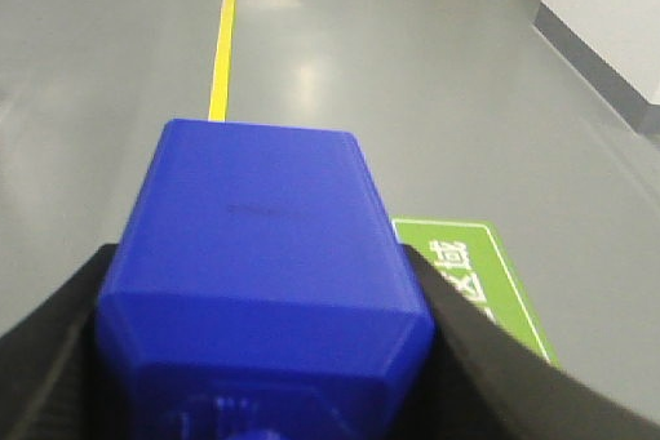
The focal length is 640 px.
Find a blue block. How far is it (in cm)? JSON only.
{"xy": [264, 306], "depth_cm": 8.8}
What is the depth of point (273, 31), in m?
2.75
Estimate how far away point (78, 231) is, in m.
1.58
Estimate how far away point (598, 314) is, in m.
1.50
